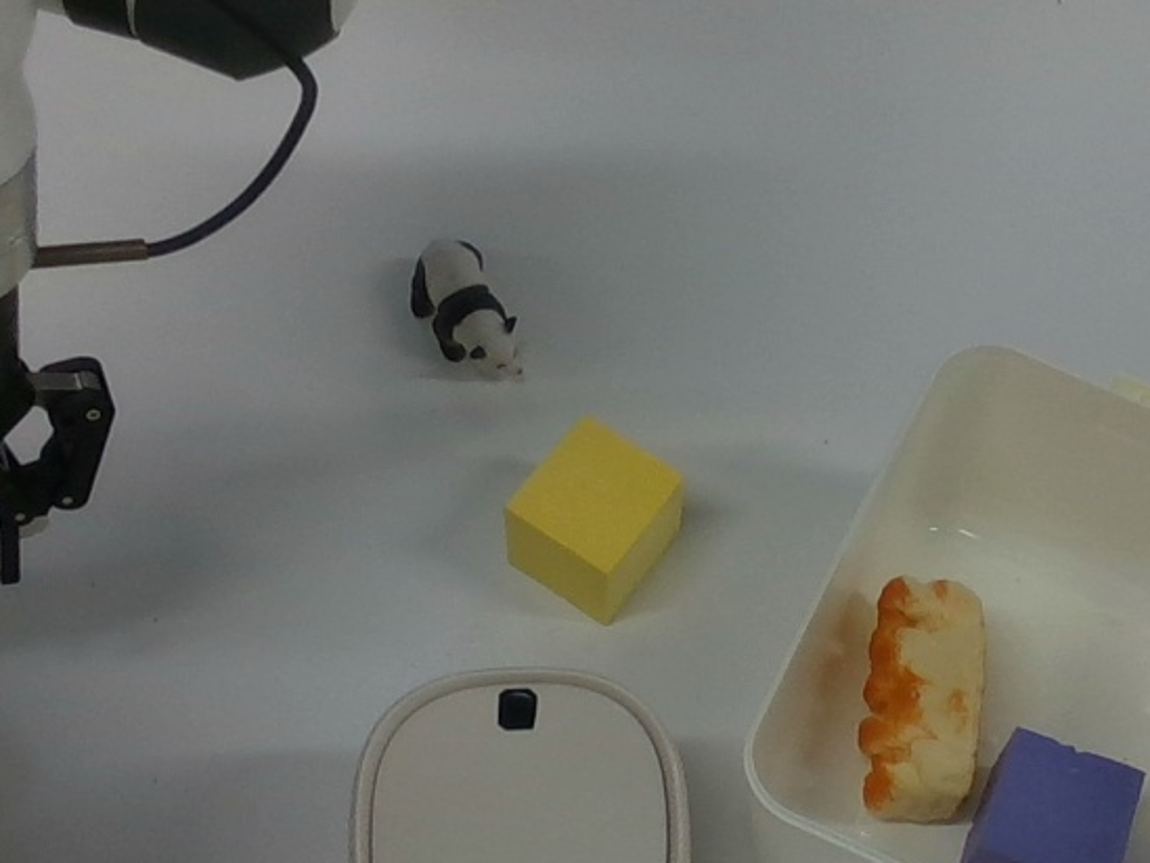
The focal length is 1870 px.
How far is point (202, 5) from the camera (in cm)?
58.9
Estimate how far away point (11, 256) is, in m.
0.609
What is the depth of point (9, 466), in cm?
71.6
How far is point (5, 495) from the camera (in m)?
0.724
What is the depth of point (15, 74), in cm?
56.2
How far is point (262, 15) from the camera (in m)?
0.592
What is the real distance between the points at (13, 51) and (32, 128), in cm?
4.3
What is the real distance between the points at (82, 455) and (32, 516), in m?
0.039
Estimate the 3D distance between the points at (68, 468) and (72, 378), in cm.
3.8
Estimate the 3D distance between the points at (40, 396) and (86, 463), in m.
0.036
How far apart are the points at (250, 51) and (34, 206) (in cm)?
8.7
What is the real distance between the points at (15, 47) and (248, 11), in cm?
7.4
